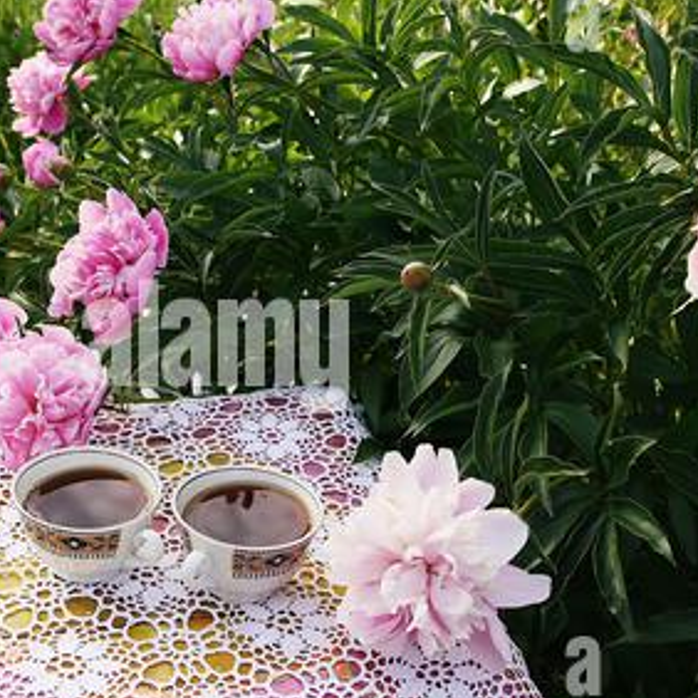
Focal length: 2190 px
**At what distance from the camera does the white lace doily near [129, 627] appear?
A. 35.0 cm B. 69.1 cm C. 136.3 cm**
C. 136.3 cm

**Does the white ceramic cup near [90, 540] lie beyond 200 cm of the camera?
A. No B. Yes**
A. No

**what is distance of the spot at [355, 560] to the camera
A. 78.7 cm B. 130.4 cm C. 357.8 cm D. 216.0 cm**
B. 130.4 cm

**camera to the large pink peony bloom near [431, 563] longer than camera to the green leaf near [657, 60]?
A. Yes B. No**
B. No

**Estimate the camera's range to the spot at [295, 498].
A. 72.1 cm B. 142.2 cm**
B. 142.2 cm

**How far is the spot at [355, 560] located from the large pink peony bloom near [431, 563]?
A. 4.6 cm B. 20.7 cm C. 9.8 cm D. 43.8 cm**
A. 4.6 cm

